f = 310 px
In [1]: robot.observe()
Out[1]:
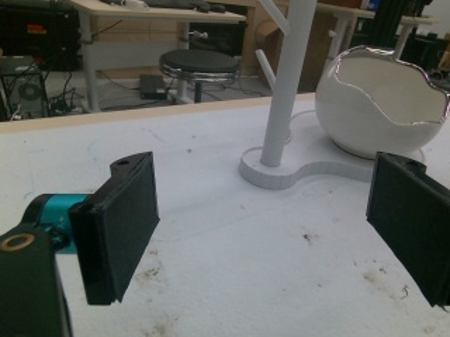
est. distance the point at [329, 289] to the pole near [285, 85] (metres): 0.162
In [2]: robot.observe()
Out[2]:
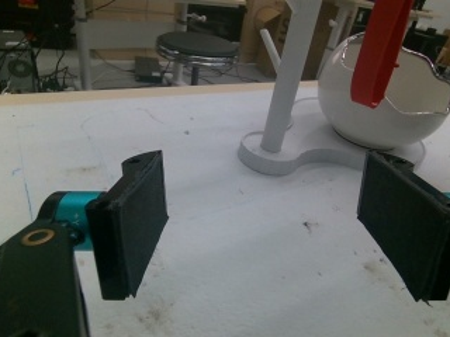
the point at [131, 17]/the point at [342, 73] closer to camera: point at [342, 73]
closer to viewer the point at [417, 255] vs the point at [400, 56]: point at [417, 255]
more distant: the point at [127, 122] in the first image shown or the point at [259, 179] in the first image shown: point at [127, 122] in the first image shown
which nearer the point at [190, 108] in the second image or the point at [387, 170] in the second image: point at [387, 170] in the second image
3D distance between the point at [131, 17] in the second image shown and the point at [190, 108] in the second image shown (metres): 1.943
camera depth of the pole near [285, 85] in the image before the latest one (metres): 0.254
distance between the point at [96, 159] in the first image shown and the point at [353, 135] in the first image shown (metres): 0.254
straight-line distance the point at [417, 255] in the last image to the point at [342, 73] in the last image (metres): 0.246
